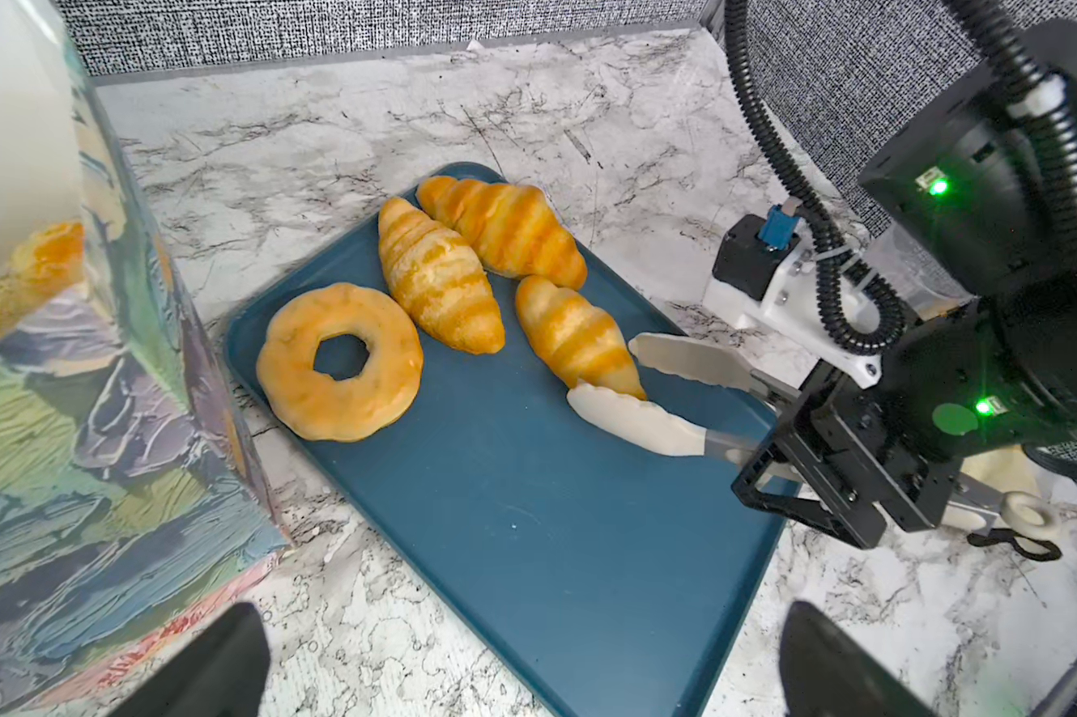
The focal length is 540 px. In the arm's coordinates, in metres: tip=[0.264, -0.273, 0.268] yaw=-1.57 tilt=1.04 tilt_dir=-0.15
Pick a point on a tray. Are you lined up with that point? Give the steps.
Tray: at (517, 540)
Where the gripper would land if lowered vertically: (399, 668)
Error right in the image: about 0.068 m
Error up in the image: about 0.067 m
Image right, in the arm's axes = (cos(yaw), sin(yaw)) = (cos(-1.57), sin(-1.57)) = (0.001, -1.000)
Image up, in the arm's axes = (-sin(yaw), cos(yaw)) = (1.000, 0.001)
Move = error right * image right + error up * image up = 0.068 * (0.001, -1.000) + 0.067 * (1.000, 0.001) = (0.067, -0.068) m
Target = tip + move = (0.264, -0.273) + (0.067, -0.068) = (0.331, -0.341) m
Length of the move = sqrt(0.067^2 + (-0.068)^2) = 0.095 m
Lined up (within 0.02 m)? 0.095 >= 0.02, so no
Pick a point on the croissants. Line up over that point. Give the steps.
Croissants: at (440, 279)
Where the gripper would land if lowered vertically: (399, 668)
Error right in the image: about 0.002 m
Error up in the image: about 0.218 m
Image right, in the arm's axes = (cos(yaw), sin(yaw)) = (cos(-1.57), sin(-1.57)) = (0.001, -1.000)
Image up, in the arm's axes = (-sin(yaw), cos(yaw)) = (1.000, 0.001)
Move = error right * image right + error up * image up = 0.002 * (0.001, -1.000) + 0.218 * (1.000, 0.001) = (0.218, -0.002) m
Target = tip + move = (0.264, -0.273) + (0.218, -0.002) = (0.482, -0.275) m
Length of the move = sqrt(0.218^2 + (-0.002)^2) = 0.218 m
Lined up already (within 0.02 m)? 0.218 >= 0.02, so no
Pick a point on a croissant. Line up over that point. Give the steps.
Croissant: at (576, 337)
Where the gripper would land if lowered vertically: (399, 668)
Error right in the image: about 0.102 m
Error up in the image: about 0.190 m
Image right, in the arm's axes = (cos(yaw), sin(yaw)) = (cos(-1.57), sin(-1.57)) = (0.001, -1.000)
Image up, in the arm's axes = (-sin(yaw), cos(yaw)) = (1.000, 0.001)
Move = error right * image right + error up * image up = 0.102 * (0.001, -1.000) + 0.190 * (1.000, 0.001) = (0.190, -0.102) m
Target = tip + move = (0.264, -0.273) + (0.190, -0.102) = (0.454, -0.375) m
Length of the move = sqrt(0.190^2 + (-0.102)^2) = 0.216 m
Lined up already (within 0.02 m)? 0.216 >= 0.02, so no
